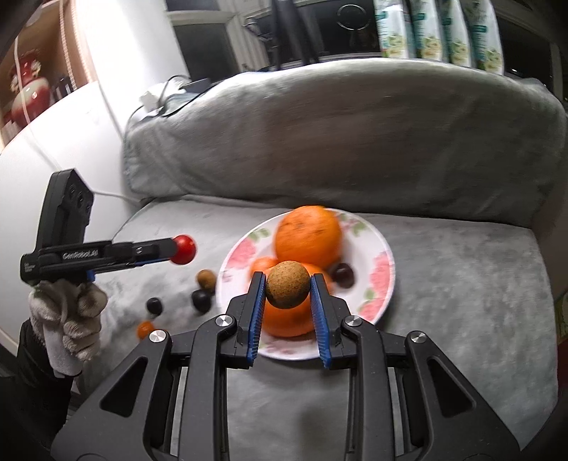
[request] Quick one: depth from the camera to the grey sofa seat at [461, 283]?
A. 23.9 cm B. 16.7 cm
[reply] B
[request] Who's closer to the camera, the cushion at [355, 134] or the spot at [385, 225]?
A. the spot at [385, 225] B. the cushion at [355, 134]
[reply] B
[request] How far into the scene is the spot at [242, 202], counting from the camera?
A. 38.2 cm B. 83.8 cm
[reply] A
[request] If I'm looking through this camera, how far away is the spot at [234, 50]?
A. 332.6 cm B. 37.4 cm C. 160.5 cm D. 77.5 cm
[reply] D
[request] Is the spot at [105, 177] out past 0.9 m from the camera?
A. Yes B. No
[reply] B
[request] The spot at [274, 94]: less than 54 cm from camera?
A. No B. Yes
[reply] B
